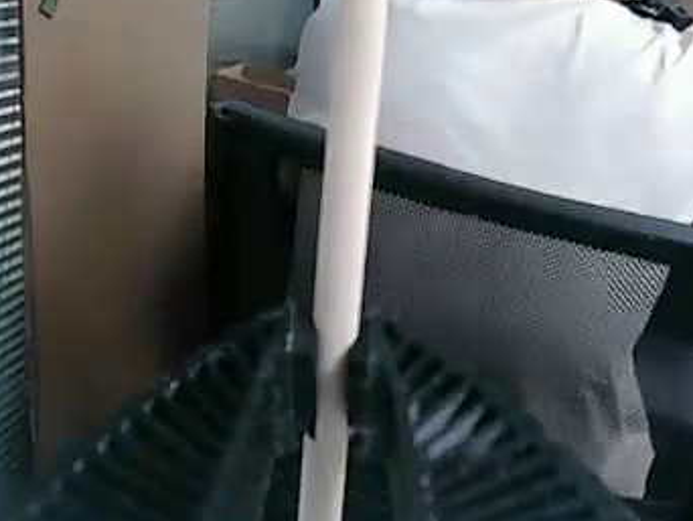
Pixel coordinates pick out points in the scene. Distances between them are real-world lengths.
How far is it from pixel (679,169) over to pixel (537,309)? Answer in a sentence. As the crow flies, pixel (679,169) to pixel (537,309) is 20.6 cm.
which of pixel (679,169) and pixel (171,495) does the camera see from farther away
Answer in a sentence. In this photo, of pixel (679,169) and pixel (171,495), the more distant one is pixel (679,169).
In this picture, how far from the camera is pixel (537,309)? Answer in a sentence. The z-distance from the camera to pixel (537,309) is 67.3 cm.
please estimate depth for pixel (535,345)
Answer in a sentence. The camera sees pixel (535,345) at a depth of 68.7 cm.
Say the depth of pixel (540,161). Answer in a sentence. Pixel (540,161) lies at roughly 77.3 cm from the camera.
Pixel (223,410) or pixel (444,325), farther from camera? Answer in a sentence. Depth comparison of pixel (223,410) and pixel (444,325): the farther is pixel (444,325).
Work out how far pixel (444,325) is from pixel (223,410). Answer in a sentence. The 3D distance between pixel (444,325) and pixel (223,410) comes to 60.5 cm.
